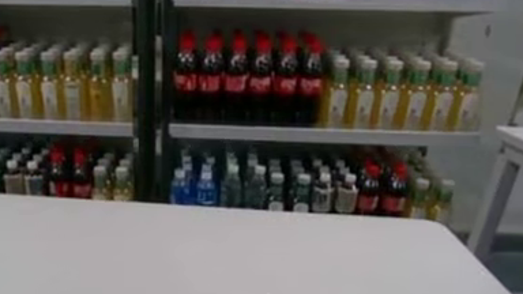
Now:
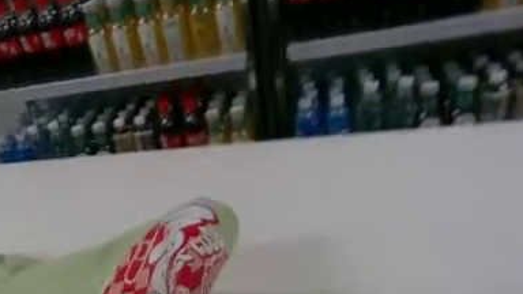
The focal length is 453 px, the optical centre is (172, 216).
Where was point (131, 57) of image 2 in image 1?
[31, 108]
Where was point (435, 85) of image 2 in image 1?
[281, 176]
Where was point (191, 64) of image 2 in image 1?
[85, 124]
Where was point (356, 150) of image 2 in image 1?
[186, 216]
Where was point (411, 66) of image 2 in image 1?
[267, 157]
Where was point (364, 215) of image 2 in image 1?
[176, 263]
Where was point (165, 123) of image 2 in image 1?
[56, 171]
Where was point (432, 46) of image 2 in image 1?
[281, 146]
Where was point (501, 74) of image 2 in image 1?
[328, 175]
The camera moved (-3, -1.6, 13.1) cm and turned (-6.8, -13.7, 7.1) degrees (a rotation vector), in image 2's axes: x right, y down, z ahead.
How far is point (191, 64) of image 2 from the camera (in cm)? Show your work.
Match in image 1: (85, 124)
Lens distortion: small
With the camera's turn undone = (85, 124) rotated by (6.8, 13.7, -7.1) degrees = (179, 74)
Disparity in x = 179 - 191 = -12 px
Pixels from centre = 179 - 172 = 7 px
Depth = (focal length × move right - pixels from centre × move ahead) / disparity = (453 × (-3) - 7 × 13.1) / (-12) = (-1359 - 91.7) / (-12) = -1450.7 / (-12) = 120.9 cm
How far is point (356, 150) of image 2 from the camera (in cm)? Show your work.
Match in image 1: (186, 216)
Lens distortion: small
With the camera's turn undone = (186, 216) rotated by (6.8, 13.7, -7.1) degrees = (294, 152)
Disparity in x = 294 - 356 = -62 px
Pixels from centre = 294 - 172 = 122 px
Depth = (focal length × move right - pixels from centre × move ahead) / disparity = (453 × (-3) - 122 × 13.1) / (-62) = (-1359 - 1598.2) / (-62) = -2957.2 / (-62) = 47.7 cm
